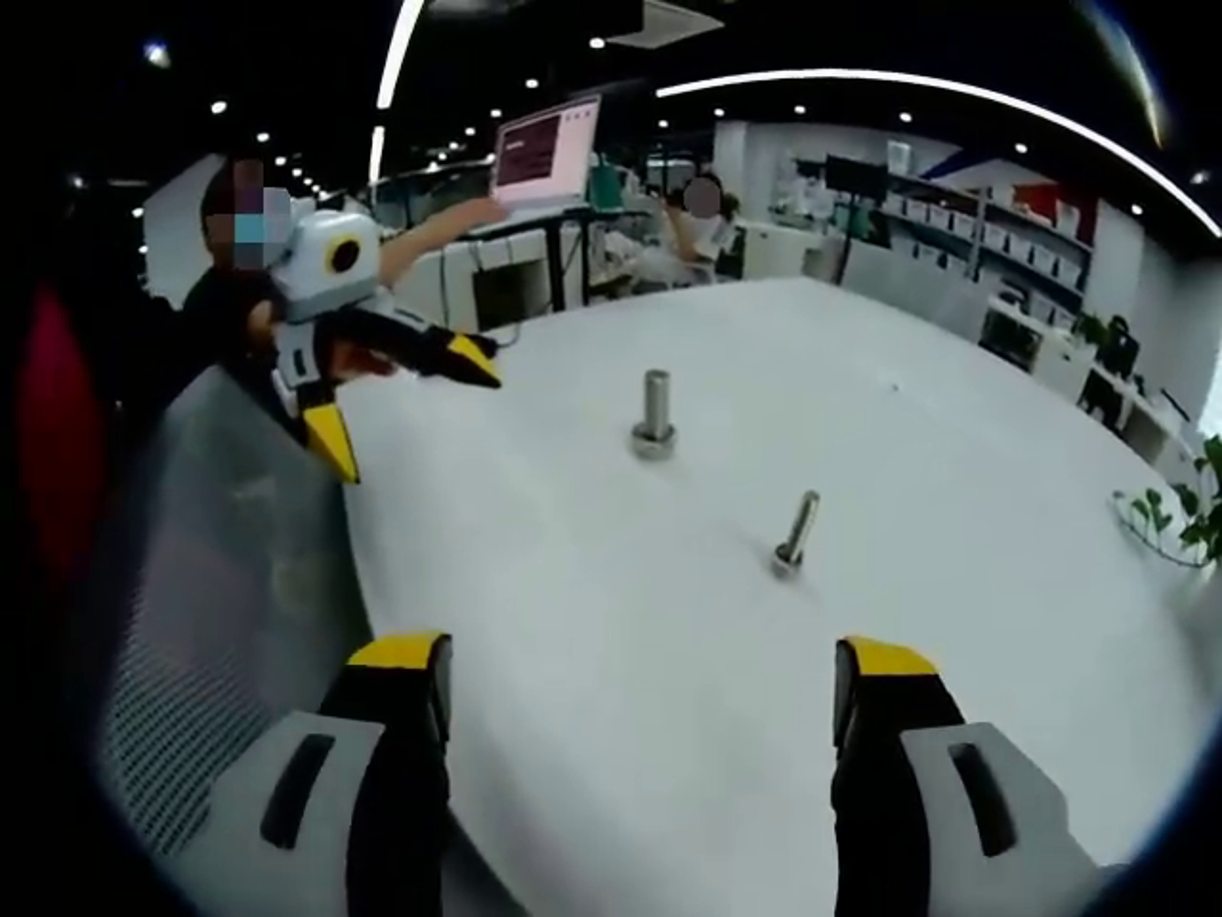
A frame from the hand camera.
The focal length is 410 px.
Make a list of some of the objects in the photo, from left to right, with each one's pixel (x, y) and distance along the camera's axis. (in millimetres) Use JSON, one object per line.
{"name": "laptop", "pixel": [541, 169], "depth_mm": 668}
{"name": "metal bolt", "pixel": [653, 438], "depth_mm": 311}
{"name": "metal bolt", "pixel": [787, 560], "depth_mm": 221}
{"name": "black monitor", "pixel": [862, 180], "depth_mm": 2083}

